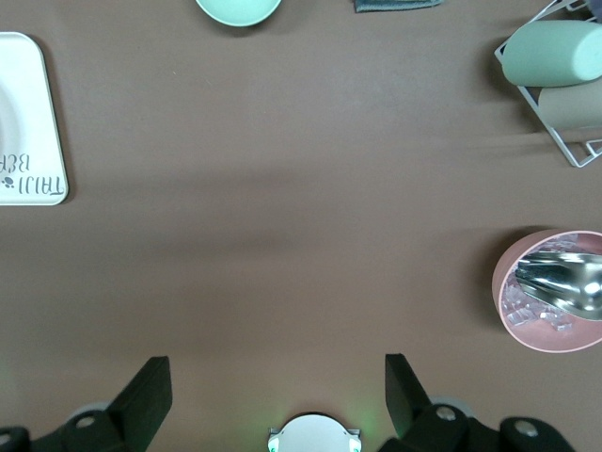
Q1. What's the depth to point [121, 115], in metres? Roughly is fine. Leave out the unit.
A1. 0.58

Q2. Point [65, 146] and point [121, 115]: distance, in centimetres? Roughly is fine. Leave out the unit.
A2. 11

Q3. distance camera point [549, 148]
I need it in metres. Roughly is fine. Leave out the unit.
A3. 0.56

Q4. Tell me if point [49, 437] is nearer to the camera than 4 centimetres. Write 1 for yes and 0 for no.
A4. 0

